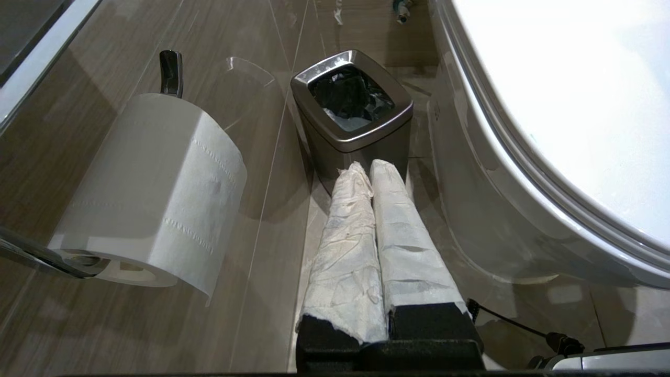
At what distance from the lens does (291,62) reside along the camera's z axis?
0.704 m

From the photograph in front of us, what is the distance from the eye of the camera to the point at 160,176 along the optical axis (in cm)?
18.4

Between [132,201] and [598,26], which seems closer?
[132,201]

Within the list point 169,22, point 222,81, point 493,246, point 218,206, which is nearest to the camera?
point 218,206

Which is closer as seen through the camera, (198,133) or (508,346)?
(198,133)

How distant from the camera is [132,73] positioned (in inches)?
10.51

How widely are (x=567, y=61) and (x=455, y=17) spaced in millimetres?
169

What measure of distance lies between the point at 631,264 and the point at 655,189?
0.244 ft

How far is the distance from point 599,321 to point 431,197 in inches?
16.51

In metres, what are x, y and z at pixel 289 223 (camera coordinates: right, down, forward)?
(-0.101, 0.063, 0.710)

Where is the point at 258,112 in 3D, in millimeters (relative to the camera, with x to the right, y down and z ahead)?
(-124, -127, 533)

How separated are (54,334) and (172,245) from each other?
114 millimetres

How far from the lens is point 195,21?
34.7cm

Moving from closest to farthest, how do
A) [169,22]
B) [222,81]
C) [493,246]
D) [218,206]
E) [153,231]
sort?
[153,231], [218,206], [169,22], [222,81], [493,246]

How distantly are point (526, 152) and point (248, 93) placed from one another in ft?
1.218

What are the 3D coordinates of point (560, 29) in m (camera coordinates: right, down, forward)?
(0.298, -0.218, 0.448)

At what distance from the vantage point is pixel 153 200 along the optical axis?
0.177 meters

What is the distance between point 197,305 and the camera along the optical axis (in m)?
0.369

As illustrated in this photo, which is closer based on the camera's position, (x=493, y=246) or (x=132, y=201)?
(x=132, y=201)

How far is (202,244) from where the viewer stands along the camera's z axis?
0.667 feet

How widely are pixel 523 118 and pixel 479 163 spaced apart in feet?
0.273

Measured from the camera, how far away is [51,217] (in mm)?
206

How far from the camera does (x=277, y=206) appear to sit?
2.079 ft
